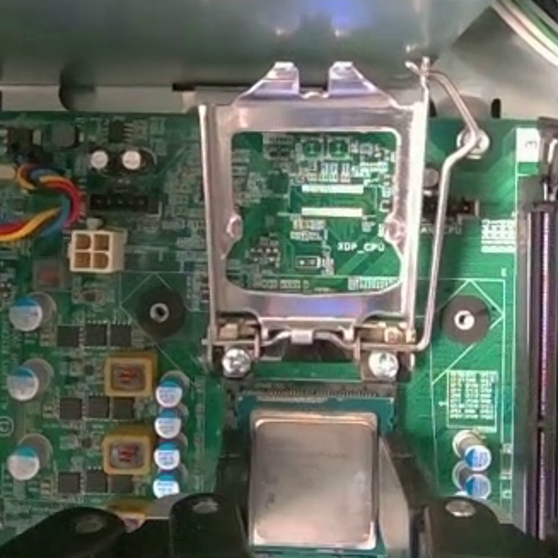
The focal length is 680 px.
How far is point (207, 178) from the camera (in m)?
0.15
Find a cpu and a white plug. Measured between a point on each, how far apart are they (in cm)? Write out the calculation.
Cpu: pixel (314, 476), depth ≈ 15.9 cm
White plug: pixel (94, 249), depth ≈ 15.7 cm
Gap across the image ≈ 7.4 cm
Depth gap = 15.9 - 15.7 = 0.2 cm
Straight-line distance = √(gap across the image² + depth gap²) = √(7.4² + 0.2²) = 7.4 cm
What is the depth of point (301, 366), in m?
0.17
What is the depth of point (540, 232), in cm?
16.0
